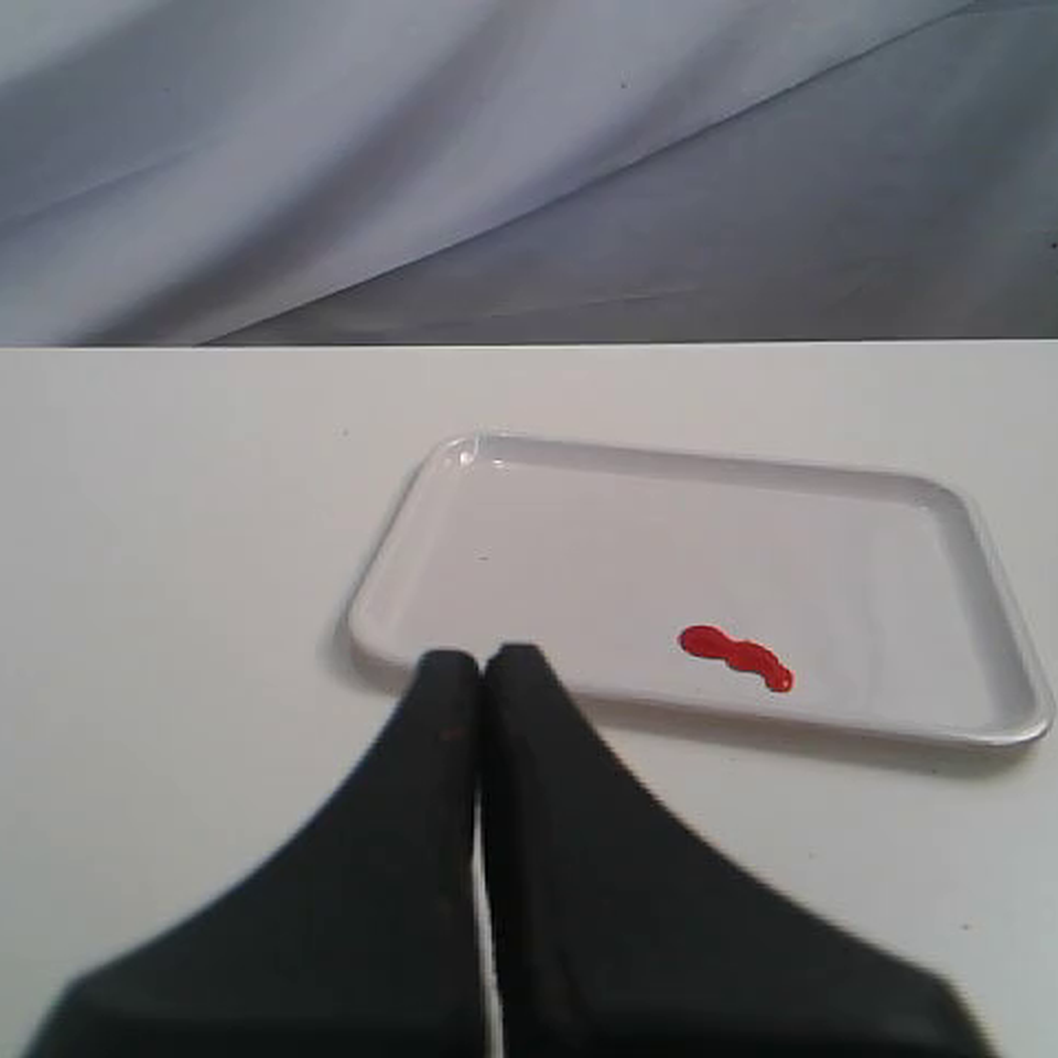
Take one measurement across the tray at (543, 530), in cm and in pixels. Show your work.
Real size: about 26.8 cm
Edge pixels: (381, 537), (1021, 623)
Size in the image = sqrt((1021 - 381)^2 + (623 - 537)^2) = 646 px
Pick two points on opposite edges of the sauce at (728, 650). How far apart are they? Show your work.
Real size: about 4.7 cm
Edge pixels: (684, 631), (795, 680)
Size in the image = sqrt((795 - 684)^2 + (680 - 631)^2) = 121 px
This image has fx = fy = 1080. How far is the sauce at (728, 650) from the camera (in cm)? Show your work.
Distance = focal length * real size / size in the image = 1080 * 4.7 / 121 = 42.0 cm
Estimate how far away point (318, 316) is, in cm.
114.8
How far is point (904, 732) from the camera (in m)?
0.39
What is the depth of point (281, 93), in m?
1.02
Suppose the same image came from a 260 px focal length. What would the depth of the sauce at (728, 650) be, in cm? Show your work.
Distance = focal length * real size / size in the image = 260 * 4.7 / 121 = 10.1 cm
